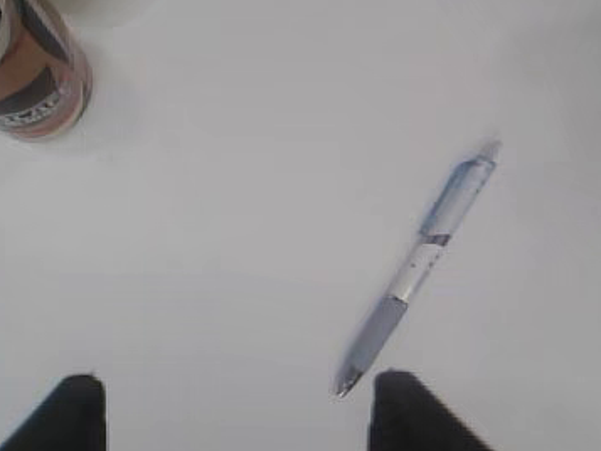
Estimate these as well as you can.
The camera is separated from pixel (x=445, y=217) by 42 cm.
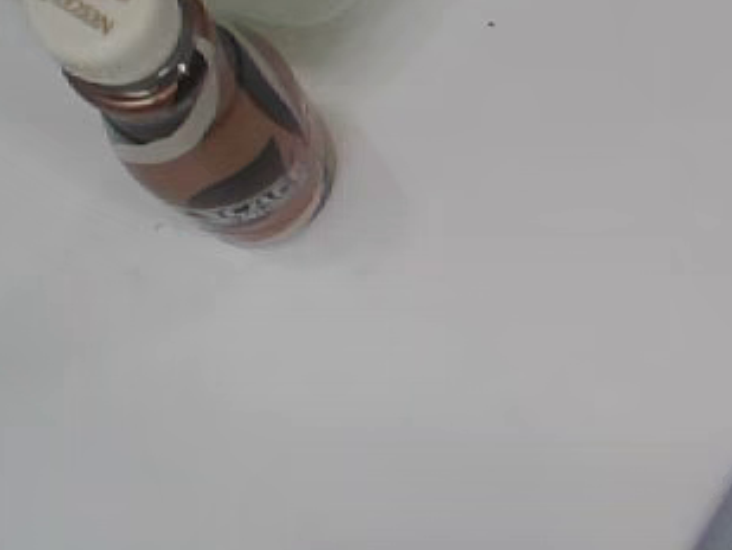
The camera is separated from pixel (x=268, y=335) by 43 cm.
